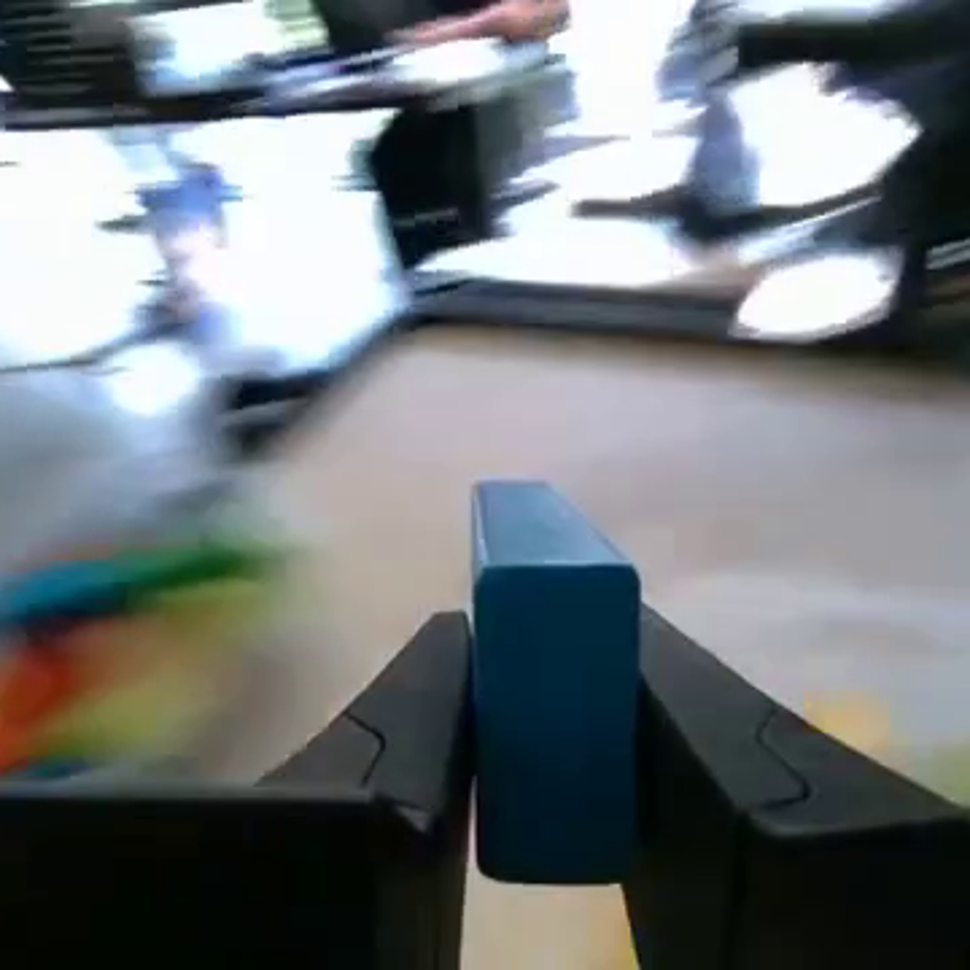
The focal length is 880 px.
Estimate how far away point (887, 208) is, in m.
0.540
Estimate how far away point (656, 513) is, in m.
0.486
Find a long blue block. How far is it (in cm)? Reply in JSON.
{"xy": [556, 580], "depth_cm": 7.9}
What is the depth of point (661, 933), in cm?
7.7
